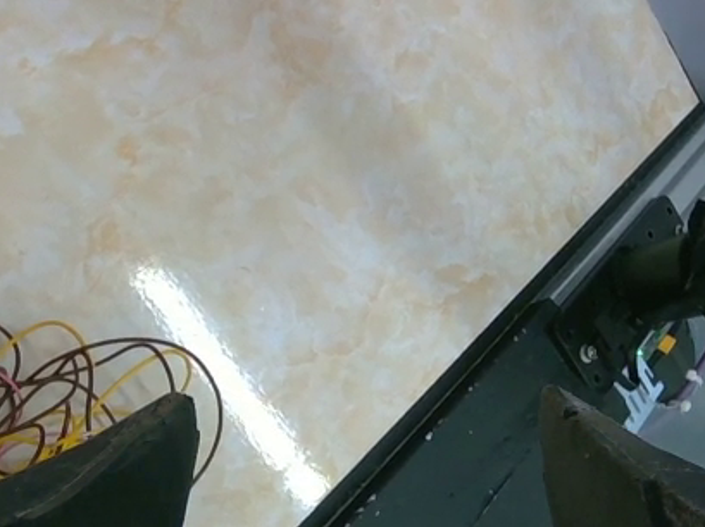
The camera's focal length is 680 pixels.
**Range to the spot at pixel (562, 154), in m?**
Roughly 0.531 m.

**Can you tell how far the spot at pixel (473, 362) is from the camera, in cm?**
Roughly 43.9 cm.

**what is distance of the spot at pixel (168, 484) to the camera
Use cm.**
Roughly 12.5 cm.

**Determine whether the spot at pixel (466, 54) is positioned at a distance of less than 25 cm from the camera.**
No.

